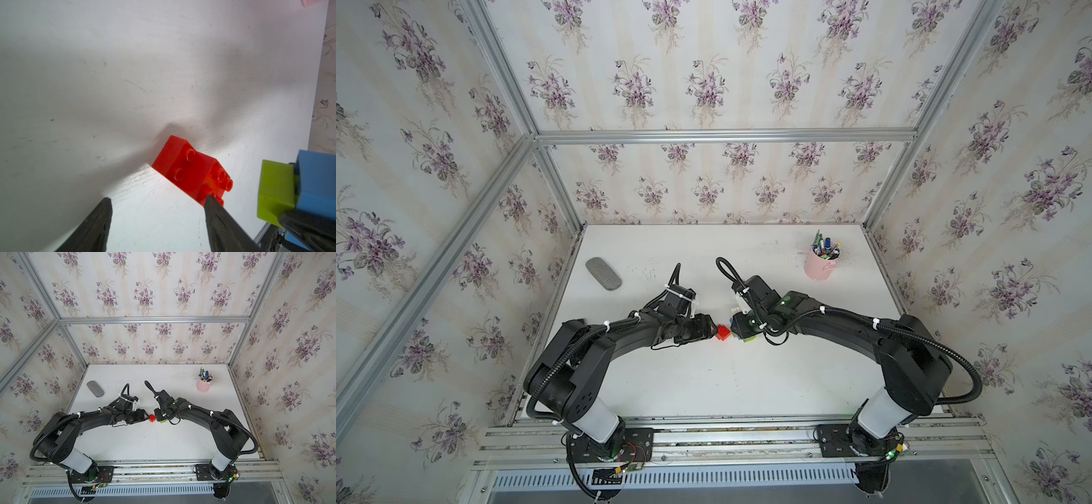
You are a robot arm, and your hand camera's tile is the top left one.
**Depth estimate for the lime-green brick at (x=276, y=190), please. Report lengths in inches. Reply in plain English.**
Looks like 4.4 in.

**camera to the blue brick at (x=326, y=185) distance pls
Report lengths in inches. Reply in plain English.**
Close to 3.8 in.

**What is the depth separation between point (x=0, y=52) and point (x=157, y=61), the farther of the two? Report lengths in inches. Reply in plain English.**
Roughly 1.8 in farther from the camera.

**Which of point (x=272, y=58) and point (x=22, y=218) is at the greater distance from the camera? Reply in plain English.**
It would be point (x=272, y=58).

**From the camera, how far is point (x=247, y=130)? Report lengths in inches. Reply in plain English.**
It's roughly 8.0 in from the lens.

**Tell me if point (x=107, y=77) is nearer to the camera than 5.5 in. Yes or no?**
yes

